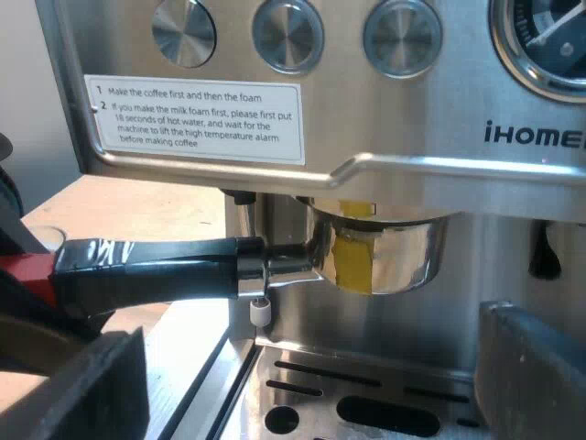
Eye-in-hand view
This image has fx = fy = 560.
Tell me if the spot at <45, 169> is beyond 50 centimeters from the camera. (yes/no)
yes
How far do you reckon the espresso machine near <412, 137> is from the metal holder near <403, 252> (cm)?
6.4
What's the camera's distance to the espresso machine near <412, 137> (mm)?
156
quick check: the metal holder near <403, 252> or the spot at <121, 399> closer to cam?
spot at <121, 399>
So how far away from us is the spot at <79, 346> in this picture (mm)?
224
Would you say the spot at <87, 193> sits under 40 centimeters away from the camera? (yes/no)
no
